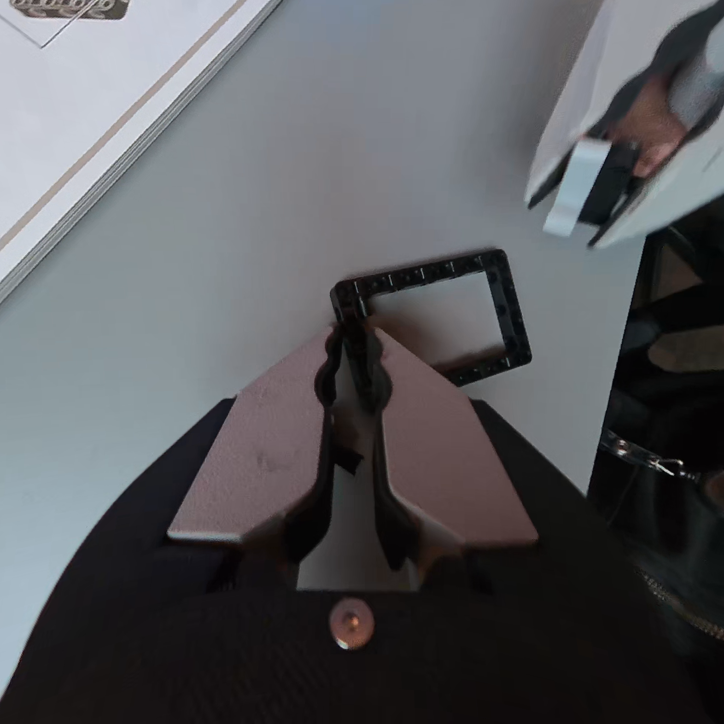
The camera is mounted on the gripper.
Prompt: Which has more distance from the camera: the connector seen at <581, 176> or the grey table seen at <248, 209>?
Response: the grey table

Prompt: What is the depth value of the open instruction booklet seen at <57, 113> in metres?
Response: 0.12 m

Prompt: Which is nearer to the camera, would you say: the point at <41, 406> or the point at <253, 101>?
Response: the point at <41, 406>

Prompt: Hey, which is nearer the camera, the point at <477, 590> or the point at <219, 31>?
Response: the point at <477, 590>

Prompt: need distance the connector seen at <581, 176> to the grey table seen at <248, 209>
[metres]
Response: 0.11 m

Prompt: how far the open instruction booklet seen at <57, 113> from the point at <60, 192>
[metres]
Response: 0.03 m

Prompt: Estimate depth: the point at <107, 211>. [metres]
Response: 0.13 m

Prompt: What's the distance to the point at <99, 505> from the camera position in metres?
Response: 0.12 m

